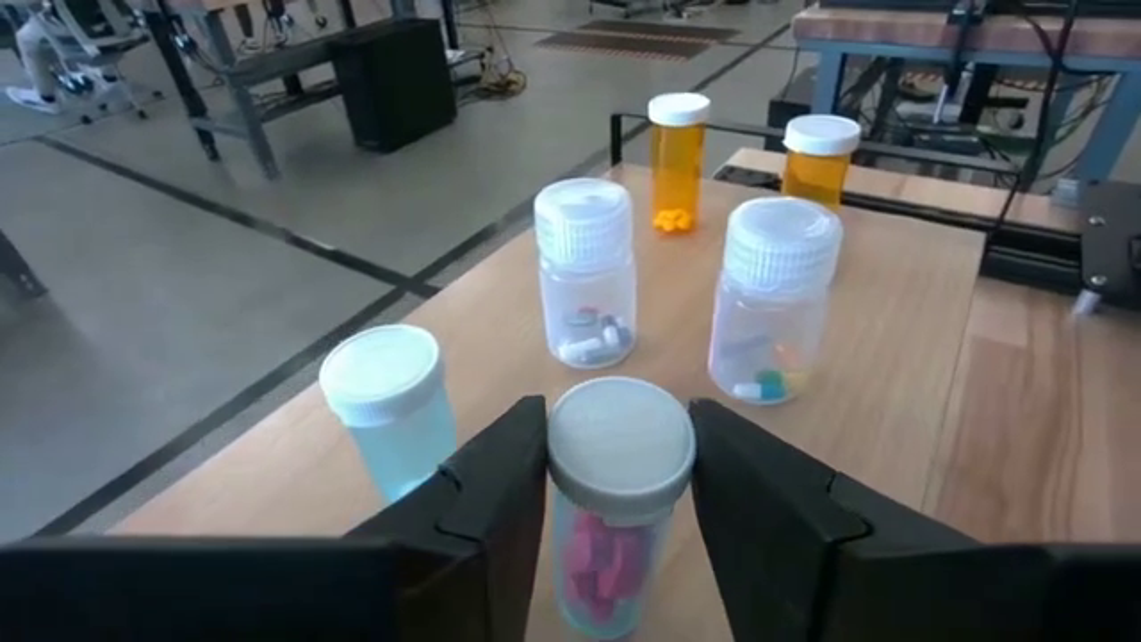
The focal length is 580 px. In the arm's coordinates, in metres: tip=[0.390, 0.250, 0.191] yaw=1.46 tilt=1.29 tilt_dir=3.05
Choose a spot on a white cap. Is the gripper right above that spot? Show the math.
White cap: pixel (619, 427)
Where the gripper would land: (627, 427)
Offset right in the image ≈ -0.001 m
Offset up in the image ≈ -0.006 m
Image right, in the arm's axes = (cos(yaw), sin(yaw)) = (cos(1.46), sin(1.46)) = (0.111, 0.994)
Image up, in the arm's axes = (-sin(yaw), cos(yaw)) = (-0.994, 0.111)
Move = offset right * image right + offset up * image up = -0.001 * (0.111, 0.994) + (-0.006) * (-0.994, 0.111) = (0.006, -0.002) m
Target = tip + move = (0.390, 0.250) + (0.006, -0.002) = (0.396, 0.248) m
Distance to move = sqrt(0.006^2 + (-0.002)^2) = 0.006 m
Lined up (within 0.02 m)? 0.006 < 0.02, so yes
